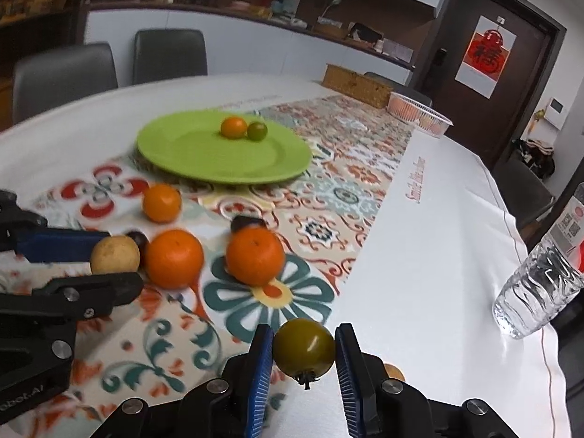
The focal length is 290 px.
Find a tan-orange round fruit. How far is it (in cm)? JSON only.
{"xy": [174, 258], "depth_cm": 16.0}
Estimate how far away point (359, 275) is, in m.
0.24
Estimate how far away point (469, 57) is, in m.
1.60
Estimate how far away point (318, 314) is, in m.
0.20
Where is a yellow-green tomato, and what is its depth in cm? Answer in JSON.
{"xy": [303, 353], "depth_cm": 10.9}
